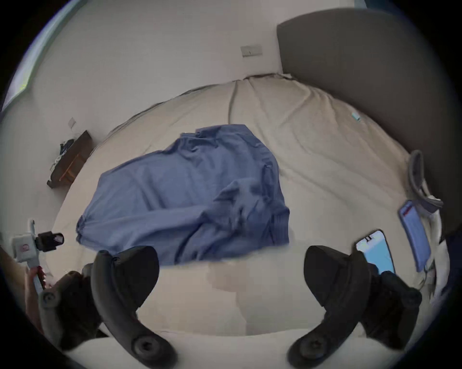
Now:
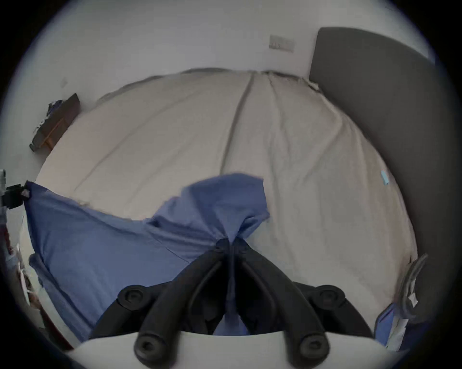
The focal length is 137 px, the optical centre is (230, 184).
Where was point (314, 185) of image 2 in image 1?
[288, 127]
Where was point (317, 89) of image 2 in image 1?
[290, 77]
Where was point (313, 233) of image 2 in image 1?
[293, 146]
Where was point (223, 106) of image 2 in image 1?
[220, 106]
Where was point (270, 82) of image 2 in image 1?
[250, 83]
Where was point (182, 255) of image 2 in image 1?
[213, 169]
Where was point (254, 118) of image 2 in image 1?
[242, 107]
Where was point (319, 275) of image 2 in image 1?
[307, 165]
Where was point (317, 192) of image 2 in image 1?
[291, 129]
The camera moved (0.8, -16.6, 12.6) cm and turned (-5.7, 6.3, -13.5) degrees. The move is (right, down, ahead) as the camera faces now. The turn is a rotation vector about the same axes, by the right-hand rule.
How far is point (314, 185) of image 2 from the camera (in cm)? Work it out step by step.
Same point in image 1: (288, 127)
Lens distortion: too large to triangulate
Estimated depth ~ 23.2 cm
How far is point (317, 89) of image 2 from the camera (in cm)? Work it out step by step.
Same point in image 1: (290, 77)
Lens distortion: too large to triangulate
Estimated depth ~ 61.2 cm
